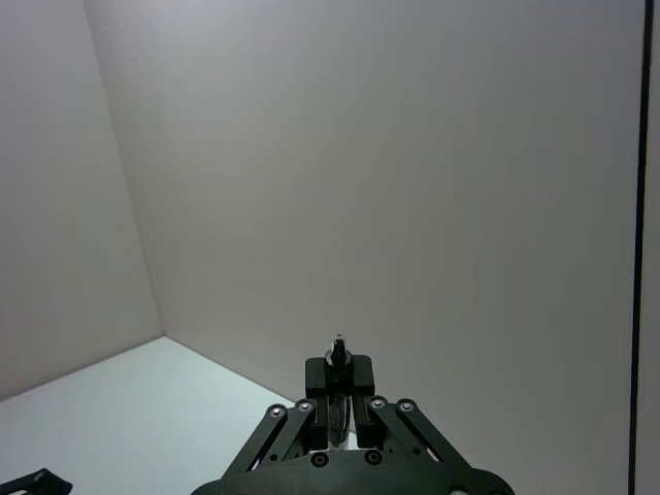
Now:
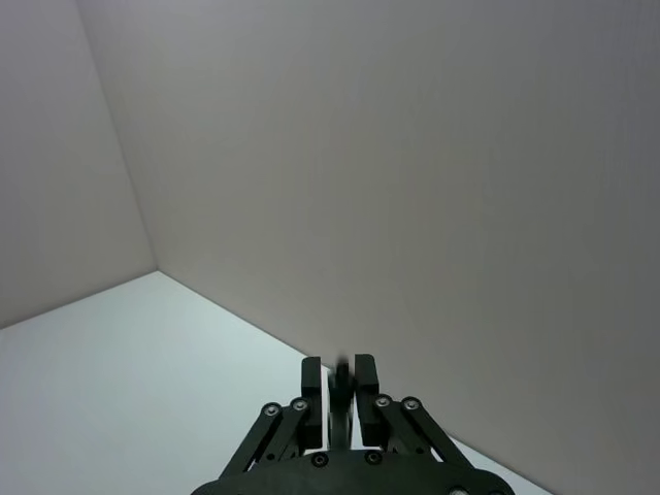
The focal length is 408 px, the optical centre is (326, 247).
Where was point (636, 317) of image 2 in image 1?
[577, 362]
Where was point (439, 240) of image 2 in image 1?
[425, 305]
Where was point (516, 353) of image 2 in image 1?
[493, 397]
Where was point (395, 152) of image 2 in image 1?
[386, 235]
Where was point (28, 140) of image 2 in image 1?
[61, 221]
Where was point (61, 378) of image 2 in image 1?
[78, 442]
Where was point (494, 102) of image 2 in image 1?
[459, 201]
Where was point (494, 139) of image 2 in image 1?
[461, 228]
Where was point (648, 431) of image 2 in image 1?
[600, 457]
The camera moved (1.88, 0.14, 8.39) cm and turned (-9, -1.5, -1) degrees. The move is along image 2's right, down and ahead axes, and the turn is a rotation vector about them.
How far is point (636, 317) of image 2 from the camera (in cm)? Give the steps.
Match in image 1: (577, 362)
Lens distortion: small
With the camera's turn undone = (577, 362) rotated by (9, 1.5, 1) degrees = (582, 301)
Parallax in x = 582 - 636 = -54 px
Pixels from centre = 582 - 326 = 256 px
Depth = (focal length · move right - pixels from centre · move ahead) / parallax = (408 · 1.88 - 256 · 8.39) / (-54) = (767.04 - 2147.84) / (-54) = -1380.8 / (-54) = 25.6 cm
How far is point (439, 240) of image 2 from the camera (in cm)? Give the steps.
Match in image 1: (425, 305)
Lens distortion: small
With the camera's turn undone = (425, 305) rotated by (9, 1.5, 1) degrees = (435, 242)
Parallax in x = 435 - 439 = -4 px, too small to triangulate
Estimated depth ≈ 35.4 cm
